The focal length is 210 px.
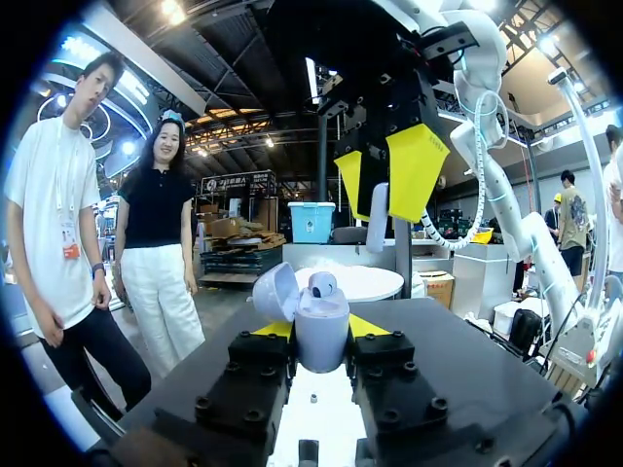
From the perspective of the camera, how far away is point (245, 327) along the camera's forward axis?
47.3 centimetres

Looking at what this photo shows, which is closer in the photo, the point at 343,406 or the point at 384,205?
the point at 384,205

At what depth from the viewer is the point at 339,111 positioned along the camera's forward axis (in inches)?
5.25

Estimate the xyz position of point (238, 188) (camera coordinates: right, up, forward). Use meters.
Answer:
(-2.316, 1.410, 5.370)

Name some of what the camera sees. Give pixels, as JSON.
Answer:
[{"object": "pale earbud case", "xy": [321, 342]}]

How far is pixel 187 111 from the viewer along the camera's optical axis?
2.744m

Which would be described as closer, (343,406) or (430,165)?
(430,165)

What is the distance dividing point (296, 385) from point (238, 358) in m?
0.270

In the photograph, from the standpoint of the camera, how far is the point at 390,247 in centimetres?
145.0

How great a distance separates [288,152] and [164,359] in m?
6.209

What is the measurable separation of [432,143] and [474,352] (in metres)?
0.453

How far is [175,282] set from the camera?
0.672m

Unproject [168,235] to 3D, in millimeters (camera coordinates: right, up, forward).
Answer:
(-615, 9, 665)

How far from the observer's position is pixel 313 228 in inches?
61.37

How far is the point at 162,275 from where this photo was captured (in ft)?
2.055

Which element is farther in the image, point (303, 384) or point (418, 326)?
point (418, 326)

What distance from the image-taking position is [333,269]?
4.514 feet

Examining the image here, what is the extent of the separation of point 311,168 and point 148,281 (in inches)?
230.45
